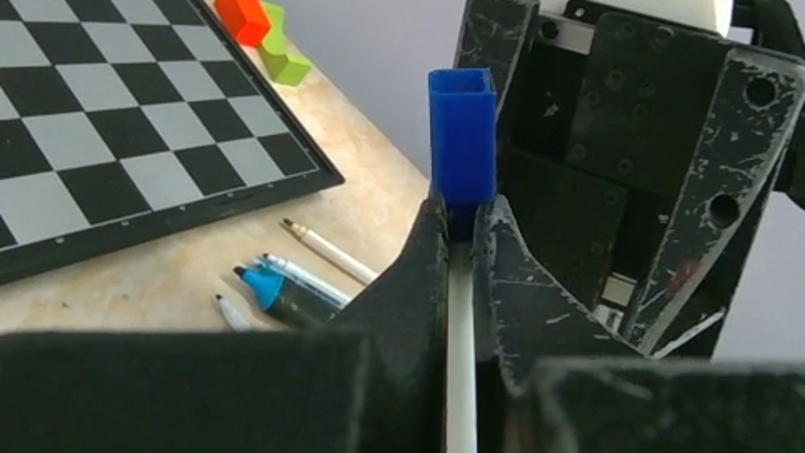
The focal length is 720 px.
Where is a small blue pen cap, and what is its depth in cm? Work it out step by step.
Position in the image: (459, 85)
Opposite edges: (430, 150), (495, 150)
Size in the image = 495 - 430 = 65 px
True size: about 1.2 cm
Distance = focal length * true size / size in the image = 720 * 1.2 / 65 = 13.3 cm
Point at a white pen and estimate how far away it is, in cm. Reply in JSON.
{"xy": [229, 312], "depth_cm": 38.8}
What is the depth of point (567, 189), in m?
0.23
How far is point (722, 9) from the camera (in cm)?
22.0
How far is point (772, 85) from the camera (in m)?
0.19
